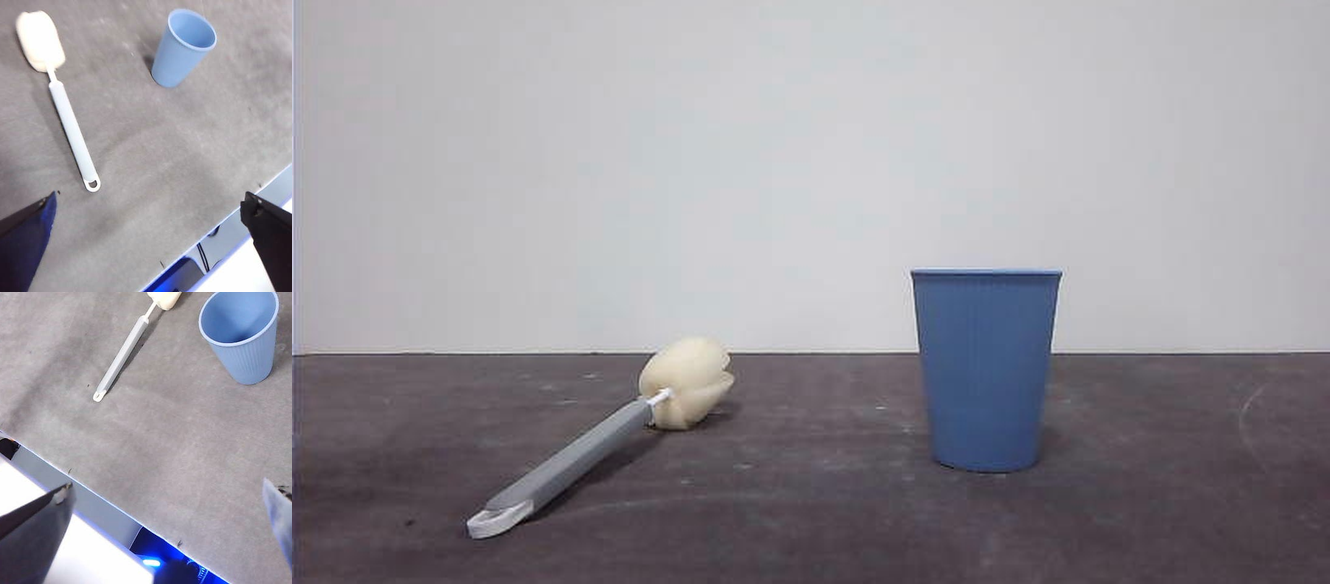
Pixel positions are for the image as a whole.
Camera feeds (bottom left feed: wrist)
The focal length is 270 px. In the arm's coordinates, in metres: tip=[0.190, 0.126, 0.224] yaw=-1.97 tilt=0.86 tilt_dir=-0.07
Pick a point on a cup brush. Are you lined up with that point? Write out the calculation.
Cup brush: pixel (128, 349)
Where the gripper would land if lowered vertically: (237, 533)
Error right in the picture ≈ -0.154 m
Error up in the picture ≈ 0.303 m
Picture right, in the arm's axes = (cos(yaw), sin(yaw)) = (cos(-1.97), sin(-1.97)) = (-0.389, -0.921)
Picture up, in the arm's axes = (-sin(yaw), cos(yaw)) = (0.921, -0.389)
Move = error right × picture right + error up × picture up = -0.154 × (-0.389, -0.921) + 0.303 × (0.921, -0.389) = (0.339, 0.024) m
Goal = tip + move = (0.190, 0.126) + (0.339, 0.024) = (0.529, 0.150) m
Length of the move = √(0.339² + 0.024²) = 0.340 m
Lined up (within 0.02 m)? 0.340 ≥ 0.02, so no
